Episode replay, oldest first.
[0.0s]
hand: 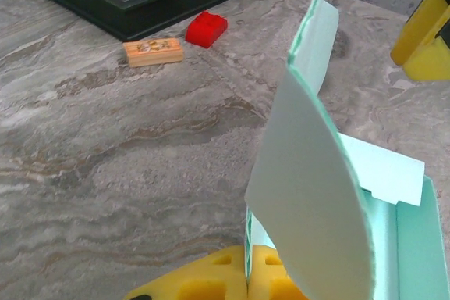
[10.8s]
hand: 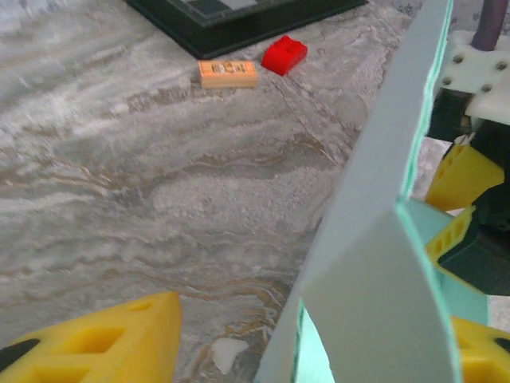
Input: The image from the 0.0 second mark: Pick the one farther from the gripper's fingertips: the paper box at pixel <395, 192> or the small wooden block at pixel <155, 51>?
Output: the small wooden block
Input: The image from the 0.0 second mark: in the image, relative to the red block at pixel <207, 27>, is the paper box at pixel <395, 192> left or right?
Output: right
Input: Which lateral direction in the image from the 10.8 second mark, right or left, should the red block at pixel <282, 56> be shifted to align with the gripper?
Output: left
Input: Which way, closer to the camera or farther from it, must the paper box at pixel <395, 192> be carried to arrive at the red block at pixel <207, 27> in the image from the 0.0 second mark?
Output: farther
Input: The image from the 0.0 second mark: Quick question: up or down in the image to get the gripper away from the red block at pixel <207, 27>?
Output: down
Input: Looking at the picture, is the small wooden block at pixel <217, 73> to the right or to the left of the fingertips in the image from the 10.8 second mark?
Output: left
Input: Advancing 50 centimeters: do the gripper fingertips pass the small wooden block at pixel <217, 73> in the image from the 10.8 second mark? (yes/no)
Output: yes
